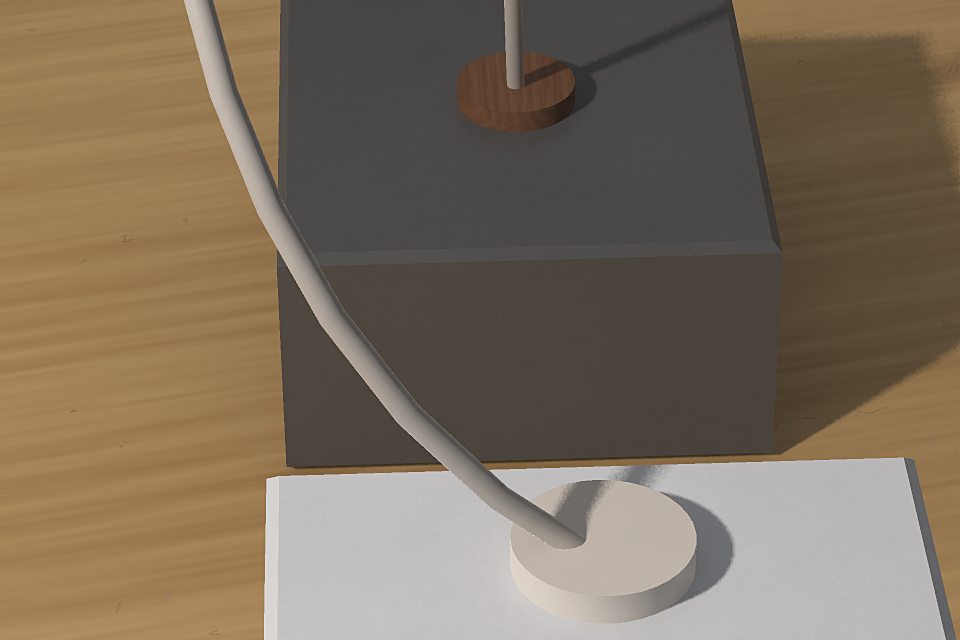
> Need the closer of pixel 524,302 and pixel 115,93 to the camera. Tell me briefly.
Pixel 524,302 is closest.
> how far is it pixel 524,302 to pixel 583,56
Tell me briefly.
I'd say 8.0 centimeters.
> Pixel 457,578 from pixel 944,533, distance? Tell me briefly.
Estimated: 24.3 centimeters.
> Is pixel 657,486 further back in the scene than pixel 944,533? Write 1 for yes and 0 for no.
0
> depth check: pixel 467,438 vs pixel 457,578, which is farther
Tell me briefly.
Pixel 467,438 is the farther one.
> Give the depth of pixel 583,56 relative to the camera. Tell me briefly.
Pixel 583,56 sits about 77.1 centimeters away.
